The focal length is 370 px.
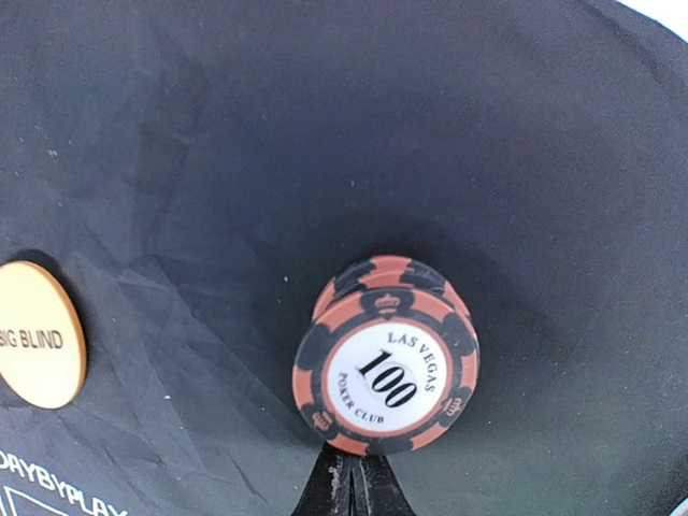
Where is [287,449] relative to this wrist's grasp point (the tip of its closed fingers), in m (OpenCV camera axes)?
(-0.018, 0.004, 0.002)

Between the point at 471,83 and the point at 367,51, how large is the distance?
0.030 metres

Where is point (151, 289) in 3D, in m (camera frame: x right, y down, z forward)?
(-0.052, 0.009, 0.088)

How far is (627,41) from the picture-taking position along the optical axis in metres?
0.092

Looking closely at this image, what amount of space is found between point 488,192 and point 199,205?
2.98 inches

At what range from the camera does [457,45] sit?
0.088 meters

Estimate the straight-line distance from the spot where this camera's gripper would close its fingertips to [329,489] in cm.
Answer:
3.1

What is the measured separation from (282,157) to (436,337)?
55 mm

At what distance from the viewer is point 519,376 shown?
10.0 cm

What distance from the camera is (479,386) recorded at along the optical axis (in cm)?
9.8

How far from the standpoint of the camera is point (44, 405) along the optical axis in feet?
0.281

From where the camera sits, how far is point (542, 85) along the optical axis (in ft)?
0.298

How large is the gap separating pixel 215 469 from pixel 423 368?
0.073 m

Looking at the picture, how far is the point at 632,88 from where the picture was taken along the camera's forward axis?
3.69 inches

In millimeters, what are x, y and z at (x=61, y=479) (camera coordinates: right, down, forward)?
(-108, 85, 91)

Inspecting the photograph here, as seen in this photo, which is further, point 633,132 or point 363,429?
point 633,132

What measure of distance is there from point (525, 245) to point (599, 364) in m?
0.056

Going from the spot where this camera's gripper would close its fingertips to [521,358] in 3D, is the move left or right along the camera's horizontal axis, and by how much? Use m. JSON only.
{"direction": "right", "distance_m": 0.052}

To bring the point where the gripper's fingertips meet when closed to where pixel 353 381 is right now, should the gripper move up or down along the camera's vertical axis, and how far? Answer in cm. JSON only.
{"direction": "up", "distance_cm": 2.6}

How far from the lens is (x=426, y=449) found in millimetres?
99

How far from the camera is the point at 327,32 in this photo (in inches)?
3.34

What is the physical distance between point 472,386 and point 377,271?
0.034m

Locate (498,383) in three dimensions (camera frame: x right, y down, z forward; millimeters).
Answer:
(46, 38, 99)
